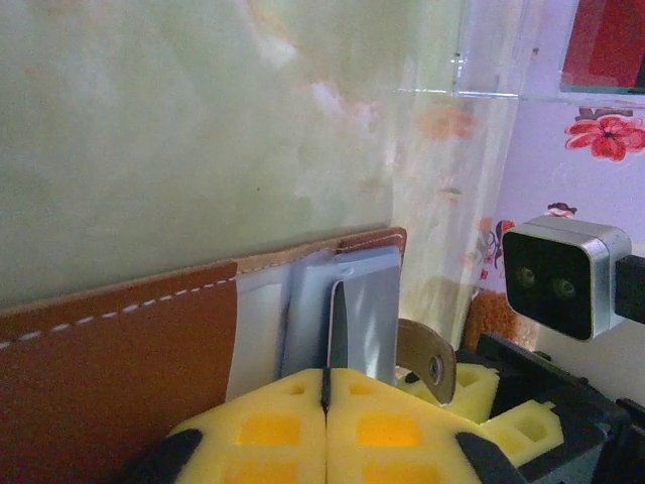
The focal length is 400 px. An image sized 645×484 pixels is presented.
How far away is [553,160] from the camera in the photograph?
2.144ft

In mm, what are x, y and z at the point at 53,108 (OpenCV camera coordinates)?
(-29, -15, 43)

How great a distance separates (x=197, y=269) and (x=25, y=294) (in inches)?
0.96

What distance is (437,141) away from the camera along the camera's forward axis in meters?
0.197

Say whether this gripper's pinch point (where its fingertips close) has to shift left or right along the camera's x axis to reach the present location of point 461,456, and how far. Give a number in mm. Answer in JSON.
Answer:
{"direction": "right", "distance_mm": 19}

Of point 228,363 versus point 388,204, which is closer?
point 228,363

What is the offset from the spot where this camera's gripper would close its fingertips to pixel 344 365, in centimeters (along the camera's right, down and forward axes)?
(0.5, 0.2, 0.7)

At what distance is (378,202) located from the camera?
139 millimetres

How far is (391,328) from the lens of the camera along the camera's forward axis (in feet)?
0.447

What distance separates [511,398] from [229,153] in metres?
0.165

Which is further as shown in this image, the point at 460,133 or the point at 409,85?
the point at 460,133

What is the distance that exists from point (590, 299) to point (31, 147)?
0.174m

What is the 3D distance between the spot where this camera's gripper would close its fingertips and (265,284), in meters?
0.028

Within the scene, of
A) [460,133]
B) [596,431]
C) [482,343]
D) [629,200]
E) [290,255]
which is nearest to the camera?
[290,255]

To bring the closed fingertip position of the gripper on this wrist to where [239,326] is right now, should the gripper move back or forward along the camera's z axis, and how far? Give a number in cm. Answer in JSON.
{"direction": "back", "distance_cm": 2.0}

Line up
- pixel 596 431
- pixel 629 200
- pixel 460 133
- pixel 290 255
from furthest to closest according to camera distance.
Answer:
1. pixel 629 200
2. pixel 460 133
3. pixel 596 431
4. pixel 290 255

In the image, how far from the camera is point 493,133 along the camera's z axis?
1.258 ft

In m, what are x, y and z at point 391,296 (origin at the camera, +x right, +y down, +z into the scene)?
(0.023, 0.019, 0.135)

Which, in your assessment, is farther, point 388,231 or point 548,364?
point 548,364

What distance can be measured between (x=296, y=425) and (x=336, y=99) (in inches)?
2.88

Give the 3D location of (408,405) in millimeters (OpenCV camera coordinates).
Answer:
(16, 30, 72)

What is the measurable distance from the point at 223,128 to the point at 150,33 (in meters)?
0.018

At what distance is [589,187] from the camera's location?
24.98 inches

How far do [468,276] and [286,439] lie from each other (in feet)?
1.396

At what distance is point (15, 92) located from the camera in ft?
0.129

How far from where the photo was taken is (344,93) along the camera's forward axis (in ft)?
0.329

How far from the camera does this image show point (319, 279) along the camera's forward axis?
9.8 cm
